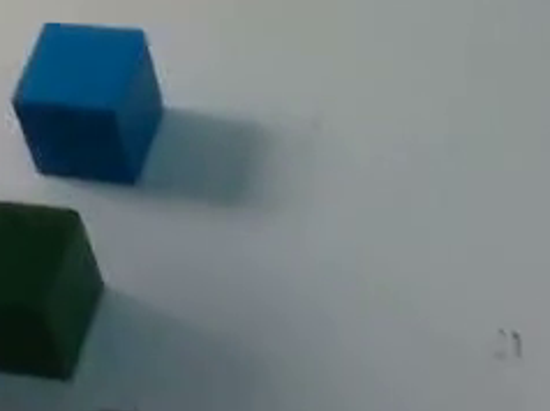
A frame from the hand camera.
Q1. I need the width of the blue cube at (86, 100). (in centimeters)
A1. roughly 7.2 cm

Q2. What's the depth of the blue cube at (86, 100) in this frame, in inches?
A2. That's 24.5 in.

